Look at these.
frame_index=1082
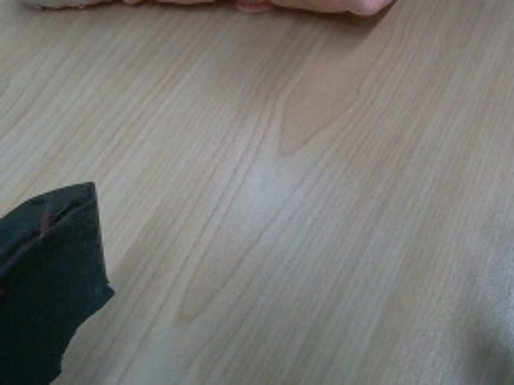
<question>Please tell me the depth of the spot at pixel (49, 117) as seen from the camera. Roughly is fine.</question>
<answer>Depth: 0.18 meters.</answer>
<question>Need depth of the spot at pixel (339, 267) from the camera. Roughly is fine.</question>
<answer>Looks like 0.12 meters.</answer>
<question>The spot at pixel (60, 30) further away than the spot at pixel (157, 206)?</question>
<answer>yes</answer>
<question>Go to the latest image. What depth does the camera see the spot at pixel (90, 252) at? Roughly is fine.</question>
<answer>I'd estimate 0.09 meters.</answer>
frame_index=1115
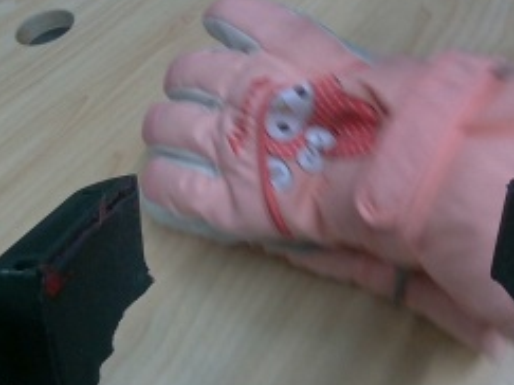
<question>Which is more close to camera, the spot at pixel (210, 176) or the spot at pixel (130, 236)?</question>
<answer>The spot at pixel (130, 236), it seems.</answer>
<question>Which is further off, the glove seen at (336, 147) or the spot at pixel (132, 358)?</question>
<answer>The spot at pixel (132, 358), by depth.</answer>
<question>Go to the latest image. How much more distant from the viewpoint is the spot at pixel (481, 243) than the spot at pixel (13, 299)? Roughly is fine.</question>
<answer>The gap is 0.08 meters.</answer>
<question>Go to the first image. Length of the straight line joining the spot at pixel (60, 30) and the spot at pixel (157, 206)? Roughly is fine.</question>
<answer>Close to 0.12 meters.</answer>
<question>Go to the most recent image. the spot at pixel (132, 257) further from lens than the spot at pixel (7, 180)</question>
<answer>no</answer>
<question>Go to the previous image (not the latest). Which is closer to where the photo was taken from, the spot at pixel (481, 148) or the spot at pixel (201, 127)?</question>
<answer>The spot at pixel (481, 148) is closer.</answer>
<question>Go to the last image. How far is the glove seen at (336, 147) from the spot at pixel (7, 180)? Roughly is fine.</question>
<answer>Just about 0.22 meters.</answer>
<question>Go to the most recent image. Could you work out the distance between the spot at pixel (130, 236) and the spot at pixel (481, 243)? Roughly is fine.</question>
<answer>roughly 0.11 meters</answer>
